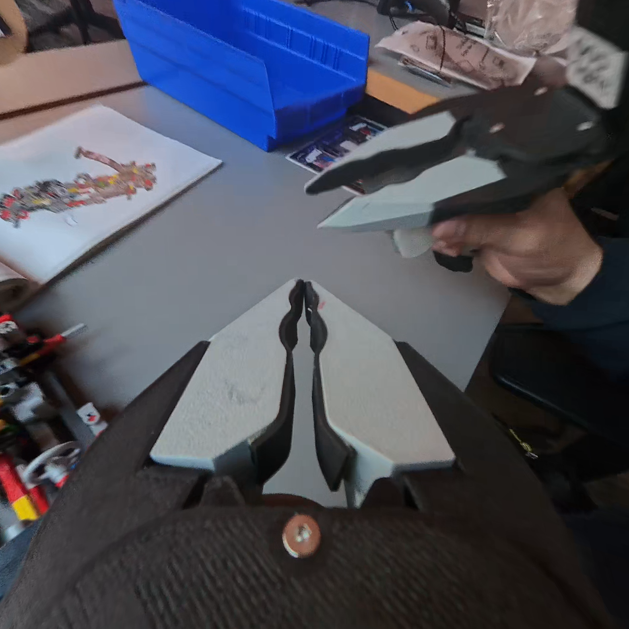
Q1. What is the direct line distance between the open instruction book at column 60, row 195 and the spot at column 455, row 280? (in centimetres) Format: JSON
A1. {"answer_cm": 40.5}

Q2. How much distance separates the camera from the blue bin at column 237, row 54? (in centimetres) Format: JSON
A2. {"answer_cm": 34.4}

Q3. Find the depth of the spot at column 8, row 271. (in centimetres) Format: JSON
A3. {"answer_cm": 23.1}

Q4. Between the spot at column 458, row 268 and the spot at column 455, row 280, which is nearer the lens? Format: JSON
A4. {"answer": "spot at column 458, row 268"}

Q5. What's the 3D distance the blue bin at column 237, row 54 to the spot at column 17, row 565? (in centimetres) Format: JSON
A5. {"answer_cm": 44.2}

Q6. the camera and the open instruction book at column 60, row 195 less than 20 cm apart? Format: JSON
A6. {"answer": false}

